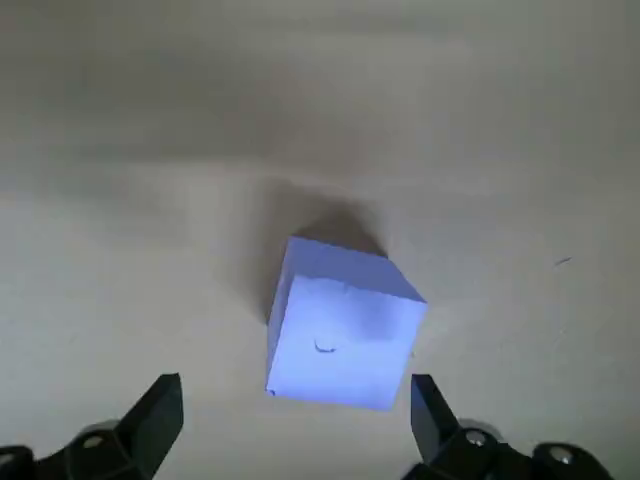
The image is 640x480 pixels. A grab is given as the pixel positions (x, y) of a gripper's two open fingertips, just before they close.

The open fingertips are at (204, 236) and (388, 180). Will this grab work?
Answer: No

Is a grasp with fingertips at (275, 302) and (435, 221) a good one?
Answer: No

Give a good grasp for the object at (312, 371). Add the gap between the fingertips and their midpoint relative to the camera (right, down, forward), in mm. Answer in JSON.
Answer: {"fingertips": [[265, 363], [411, 267]], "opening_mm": 90, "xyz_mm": [8, 38, 198]}

